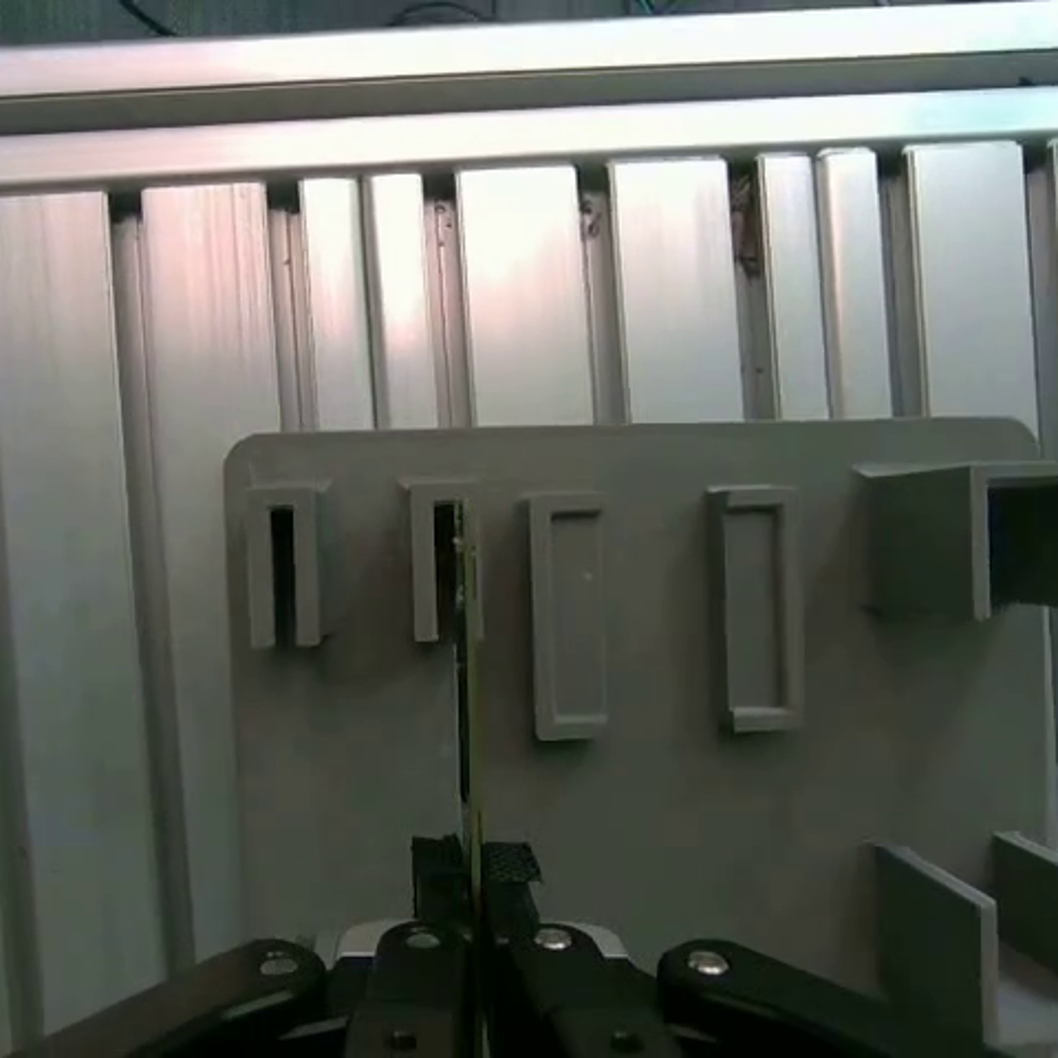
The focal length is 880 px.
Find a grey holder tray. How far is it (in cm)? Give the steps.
Position in the image: (761, 721)
Opposite edges: (239, 731), (1045, 731)
Apparent size = 1045 - 239 = 806 px
Physical size ≈ 20.5 cm
Depth = focal length · physical size / apparent size = 880 · 20.5 / 806 = 22.4 cm
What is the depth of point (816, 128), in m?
0.224
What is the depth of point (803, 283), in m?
0.225
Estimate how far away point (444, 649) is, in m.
0.214
